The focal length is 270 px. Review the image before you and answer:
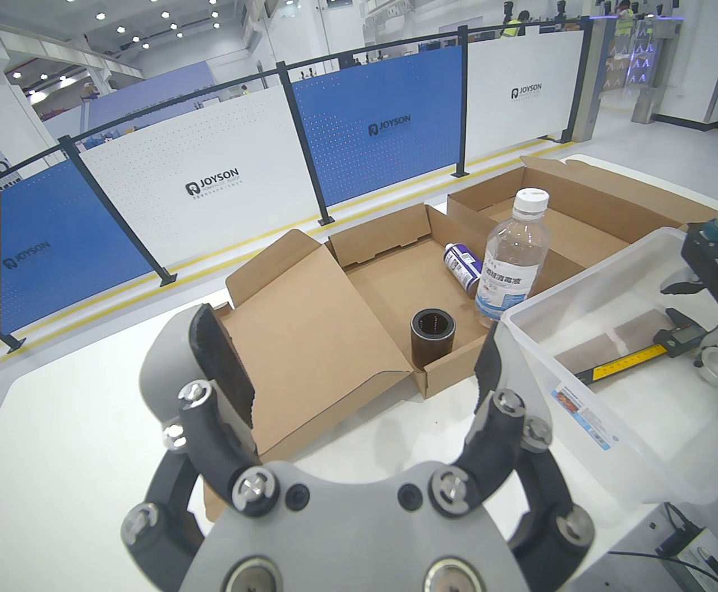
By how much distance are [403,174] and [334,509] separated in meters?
2.858

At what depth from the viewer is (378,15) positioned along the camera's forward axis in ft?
7.623

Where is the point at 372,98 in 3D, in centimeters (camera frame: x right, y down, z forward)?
(14.3, -164.9, 205.2)

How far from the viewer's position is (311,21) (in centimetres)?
223.7

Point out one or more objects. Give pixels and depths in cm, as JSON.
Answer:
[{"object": "cardboard box", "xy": [303, 348], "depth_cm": 36.4}]

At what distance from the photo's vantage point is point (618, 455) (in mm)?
195

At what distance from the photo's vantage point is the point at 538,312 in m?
0.291

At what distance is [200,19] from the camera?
2502 mm

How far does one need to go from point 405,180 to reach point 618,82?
332.4 centimetres

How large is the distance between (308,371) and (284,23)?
334.2 cm

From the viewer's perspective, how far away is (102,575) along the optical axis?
24.6 cm

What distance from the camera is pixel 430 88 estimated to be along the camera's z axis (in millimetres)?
2136

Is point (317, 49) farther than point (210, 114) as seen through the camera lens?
Yes

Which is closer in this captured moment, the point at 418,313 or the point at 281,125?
the point at 418,313

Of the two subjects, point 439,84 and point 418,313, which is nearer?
point 418,313

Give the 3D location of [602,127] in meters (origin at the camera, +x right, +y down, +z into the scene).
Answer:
(2.979, -2.175, 2.941)

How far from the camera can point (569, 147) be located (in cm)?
267.3

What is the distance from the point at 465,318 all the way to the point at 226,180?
2261mm
